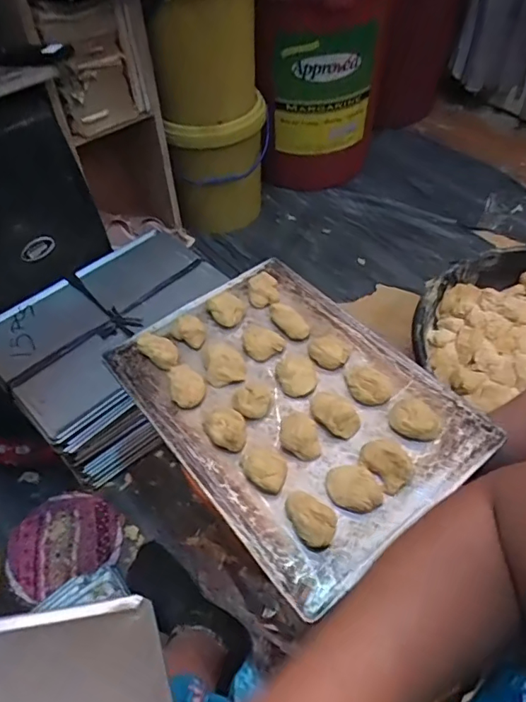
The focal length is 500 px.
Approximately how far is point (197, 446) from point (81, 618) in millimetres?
229

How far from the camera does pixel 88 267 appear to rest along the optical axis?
1078 mm

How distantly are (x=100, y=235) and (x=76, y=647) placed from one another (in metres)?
0.851

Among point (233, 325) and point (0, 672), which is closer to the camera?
point (0, 672)

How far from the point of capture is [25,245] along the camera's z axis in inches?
38.89

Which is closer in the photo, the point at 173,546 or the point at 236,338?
the point at 236,338

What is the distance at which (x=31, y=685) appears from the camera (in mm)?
376

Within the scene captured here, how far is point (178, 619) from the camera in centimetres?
69.7

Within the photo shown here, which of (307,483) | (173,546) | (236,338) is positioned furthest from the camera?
(173,546)

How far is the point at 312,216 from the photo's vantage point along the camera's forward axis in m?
1.431

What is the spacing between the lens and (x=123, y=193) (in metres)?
1.361

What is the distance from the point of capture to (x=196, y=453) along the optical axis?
61.6 cm

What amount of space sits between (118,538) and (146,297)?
45.8 cm

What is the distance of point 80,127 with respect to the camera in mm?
1008

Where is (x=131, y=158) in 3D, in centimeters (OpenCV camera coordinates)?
(-33.2, -48.5, 124.6)

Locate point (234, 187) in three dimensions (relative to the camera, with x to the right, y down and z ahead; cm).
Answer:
(-7.9, -44.9, 136.2)

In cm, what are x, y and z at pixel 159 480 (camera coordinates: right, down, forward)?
(-19.5, 24.5, 93.4)

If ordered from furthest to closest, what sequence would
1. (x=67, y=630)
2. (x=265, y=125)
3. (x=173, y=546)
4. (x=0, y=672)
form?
1. (x=265, y=125)
2. (x=173, y=546)
3. (x=67, y=630)
4. (x=0, y=672)

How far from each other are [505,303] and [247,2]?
0.838m

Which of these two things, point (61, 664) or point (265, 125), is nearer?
point (61, 664)

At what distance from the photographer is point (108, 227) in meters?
1.285

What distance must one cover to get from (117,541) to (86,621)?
0.446 meters

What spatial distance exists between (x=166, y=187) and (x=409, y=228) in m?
0.680
